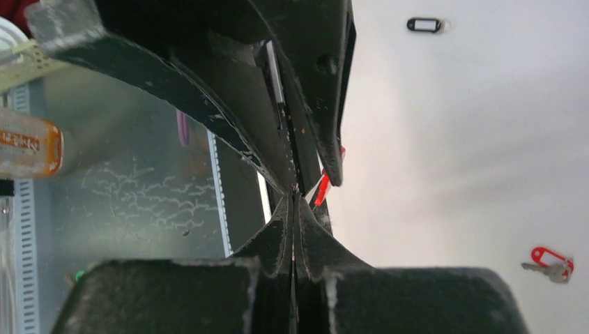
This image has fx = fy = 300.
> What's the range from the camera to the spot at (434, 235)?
Approx. 40.9 centimeters.
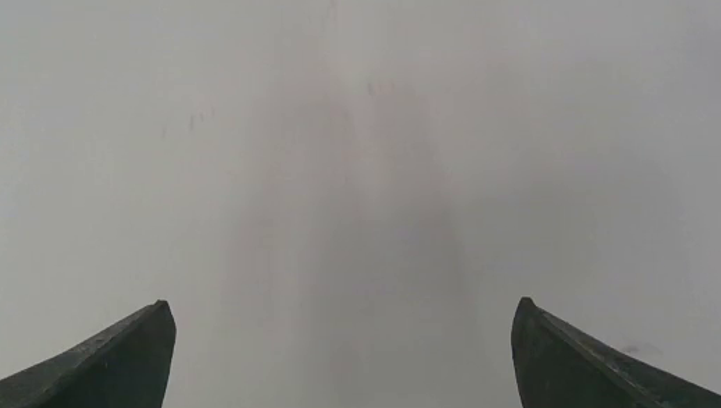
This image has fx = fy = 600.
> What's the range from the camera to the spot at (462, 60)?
Approx. 31.4 centimeters.
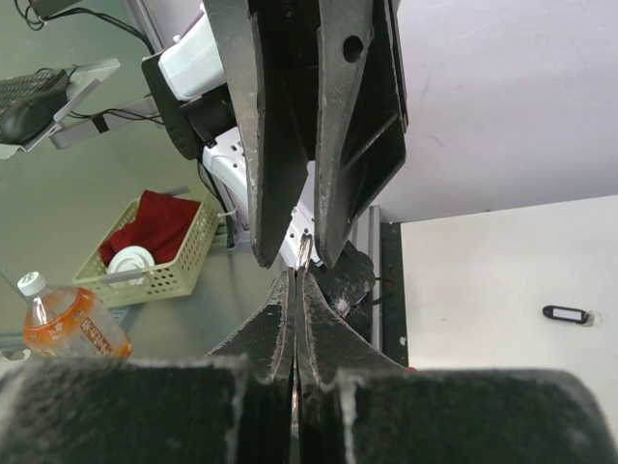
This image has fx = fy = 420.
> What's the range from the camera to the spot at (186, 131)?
Approx. 48.3 centimeters.
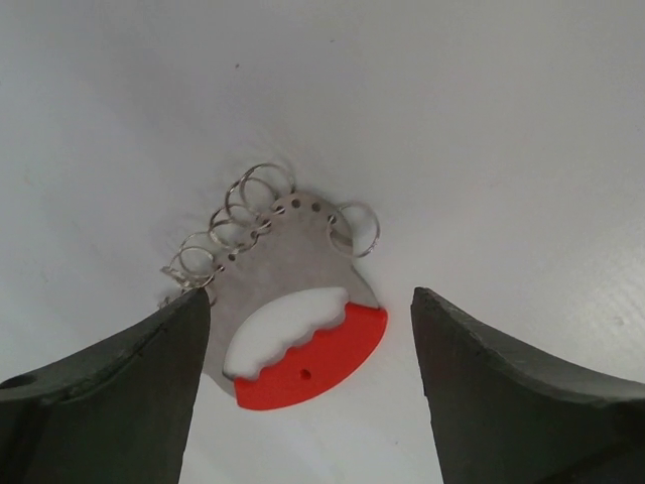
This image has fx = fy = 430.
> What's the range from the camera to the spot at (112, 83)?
Approx. 20.4 centimeters.
